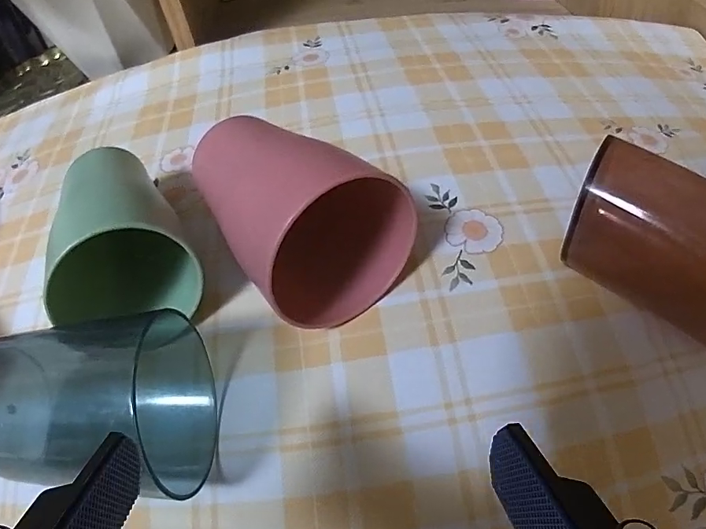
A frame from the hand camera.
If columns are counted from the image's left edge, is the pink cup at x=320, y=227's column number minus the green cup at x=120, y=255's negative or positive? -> positive
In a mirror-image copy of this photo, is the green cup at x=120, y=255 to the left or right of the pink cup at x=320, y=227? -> right
